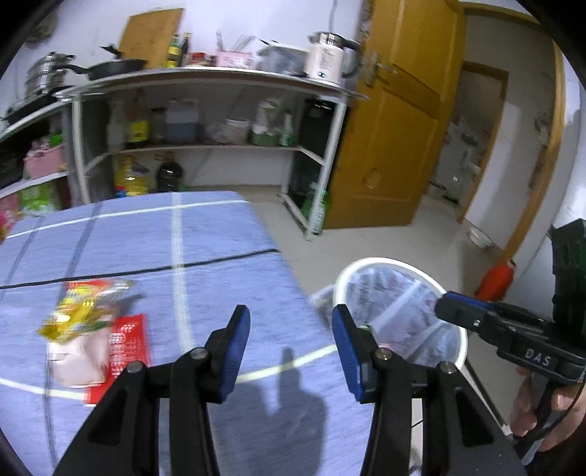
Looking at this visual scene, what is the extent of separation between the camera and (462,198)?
2.74 meters

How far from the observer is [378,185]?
1171 millimetres

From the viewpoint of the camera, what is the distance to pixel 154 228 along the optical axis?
303 mm

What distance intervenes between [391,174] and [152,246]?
1250 mm

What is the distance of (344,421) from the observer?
147 mm

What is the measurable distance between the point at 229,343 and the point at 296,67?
1069mm

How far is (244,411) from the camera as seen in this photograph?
144mm

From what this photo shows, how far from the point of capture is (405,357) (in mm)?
370

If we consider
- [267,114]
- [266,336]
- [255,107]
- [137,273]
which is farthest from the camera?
[255,107]

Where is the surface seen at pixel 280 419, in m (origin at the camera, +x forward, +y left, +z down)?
(0.144, 0.008, 0.135)

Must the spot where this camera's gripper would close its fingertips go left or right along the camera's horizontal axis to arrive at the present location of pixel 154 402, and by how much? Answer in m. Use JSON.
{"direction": "left", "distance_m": 0.049}

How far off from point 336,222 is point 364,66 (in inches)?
33.12

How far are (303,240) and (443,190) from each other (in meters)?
2.75

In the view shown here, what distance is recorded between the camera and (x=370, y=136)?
95.1cm

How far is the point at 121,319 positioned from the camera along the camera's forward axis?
0.568 feet

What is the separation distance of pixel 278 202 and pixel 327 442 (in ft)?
4.37

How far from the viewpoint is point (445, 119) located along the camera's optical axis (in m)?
1.01

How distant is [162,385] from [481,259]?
212.9 centimetres

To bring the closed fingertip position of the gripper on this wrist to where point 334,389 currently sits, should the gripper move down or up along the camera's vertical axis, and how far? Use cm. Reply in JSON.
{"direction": "down", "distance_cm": 9.0}

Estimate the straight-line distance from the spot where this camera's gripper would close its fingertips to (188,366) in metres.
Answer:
0.07

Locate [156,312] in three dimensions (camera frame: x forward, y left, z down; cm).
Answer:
(19.8, 13.9, 6.3)

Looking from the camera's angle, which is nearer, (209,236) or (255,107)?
(209,236)

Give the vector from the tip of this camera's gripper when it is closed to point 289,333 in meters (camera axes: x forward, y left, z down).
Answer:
(0.085, 0.000, 0.047)

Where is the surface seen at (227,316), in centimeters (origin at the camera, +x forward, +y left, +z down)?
(21.7, 6.4, 6.7)

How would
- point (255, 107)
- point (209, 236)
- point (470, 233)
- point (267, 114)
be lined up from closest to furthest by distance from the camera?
point (209, 236), point (267, 114), point (255, 107), point (470, 233)

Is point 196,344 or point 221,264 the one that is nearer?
point 196,344

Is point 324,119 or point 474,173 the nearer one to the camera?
point 324,119
